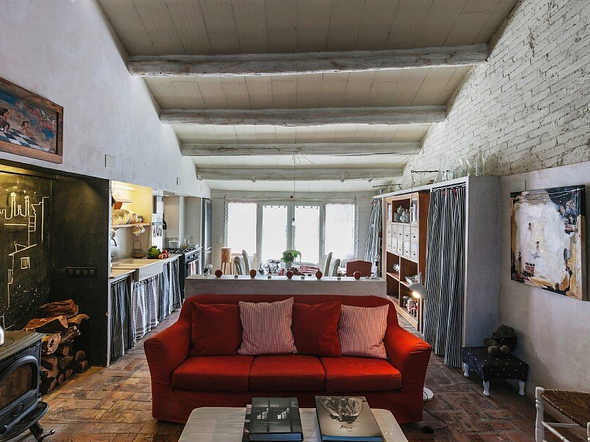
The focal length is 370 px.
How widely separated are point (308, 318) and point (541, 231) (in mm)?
2166

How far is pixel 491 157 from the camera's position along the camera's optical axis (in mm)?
4130

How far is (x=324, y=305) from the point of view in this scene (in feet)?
11.3

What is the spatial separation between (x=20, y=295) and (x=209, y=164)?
15.6 ft

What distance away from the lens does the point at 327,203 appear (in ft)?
31.2

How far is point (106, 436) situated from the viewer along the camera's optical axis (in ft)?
9.01

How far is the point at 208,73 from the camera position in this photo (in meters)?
4.26

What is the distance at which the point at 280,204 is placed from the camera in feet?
31.4

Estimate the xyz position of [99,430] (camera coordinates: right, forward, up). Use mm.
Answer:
(-1494, 2815, -1600)

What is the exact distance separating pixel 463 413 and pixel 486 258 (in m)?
1.54

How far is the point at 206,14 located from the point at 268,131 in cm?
268

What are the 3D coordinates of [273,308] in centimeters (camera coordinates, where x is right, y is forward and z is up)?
(-20, 339, -80)

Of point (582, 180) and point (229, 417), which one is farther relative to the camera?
point (582, 180)

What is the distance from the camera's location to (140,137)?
4.71 meters

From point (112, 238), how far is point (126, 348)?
1.52 meters

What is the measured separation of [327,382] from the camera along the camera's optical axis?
2882 millimetres

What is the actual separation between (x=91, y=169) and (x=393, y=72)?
369cm

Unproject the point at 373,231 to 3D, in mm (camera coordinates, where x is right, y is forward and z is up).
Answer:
(1785, 8423, -238)

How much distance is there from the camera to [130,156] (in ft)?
14.5

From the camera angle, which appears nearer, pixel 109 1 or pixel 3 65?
pixel 3 65

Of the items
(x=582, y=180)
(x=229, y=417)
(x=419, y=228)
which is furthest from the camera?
(x=419, y=228)

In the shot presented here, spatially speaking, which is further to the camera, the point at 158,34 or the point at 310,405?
the point at 158,34

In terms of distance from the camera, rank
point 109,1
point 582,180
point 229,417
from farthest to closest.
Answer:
point 109,1 > point 582,180 > point 229,417
